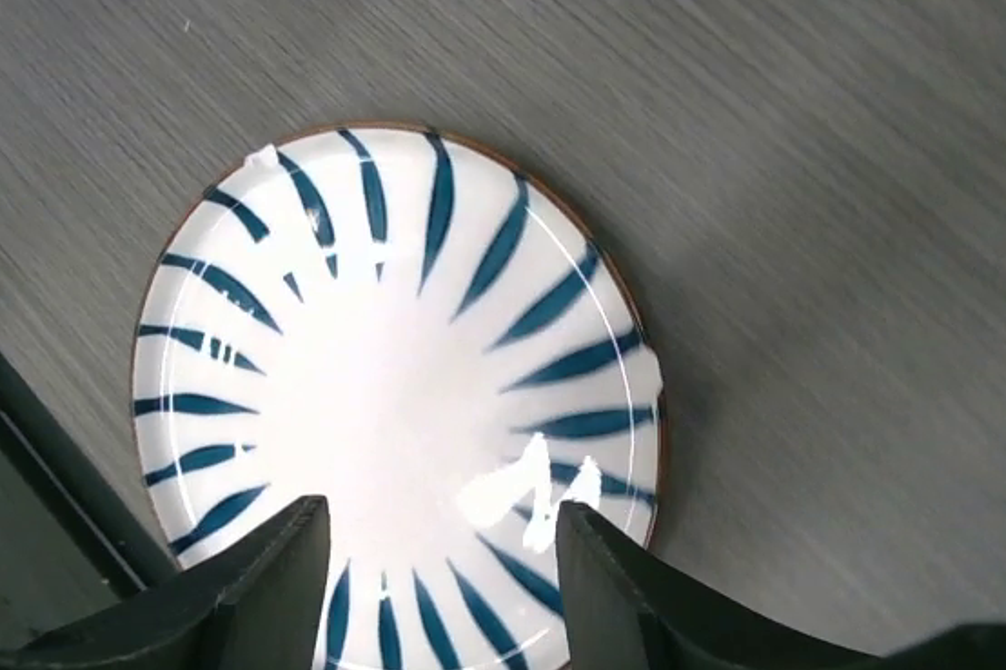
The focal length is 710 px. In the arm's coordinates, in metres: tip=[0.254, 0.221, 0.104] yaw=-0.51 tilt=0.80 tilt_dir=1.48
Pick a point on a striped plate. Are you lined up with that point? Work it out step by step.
Striped plate: at (398, 409)
Going straight down, the gripper lands at: (548, 443)
Offset right in the picture ~ -0.051 m
Offset up in the picture ~ 0.008 m
Picture right, in the arm's axes = (cos(yaw), sin(yaw)) = (cos(-0.51), sin(-0.51)) = (0.873, -0.488)
Picture up, in the arm's axes = (-sin(yaw), cos(yaw)) = (0.488, 0.873)
Move = offset right * picture right + offset up * picture up = -0.051 * (0.873, -0.488) + 0.008 * (0.488, 0.873) = (-0.041, 0.032) m
New position = tip + move = (0.254, 0.221) + (-0.041, 0.032) = (0.213, 0.253) m
Length of the move = sqrt((-0.041)**2 + 0.032**2) = 0.052 m
Lined up (within 0.02 m)? 0.052 >= 0.02, so no
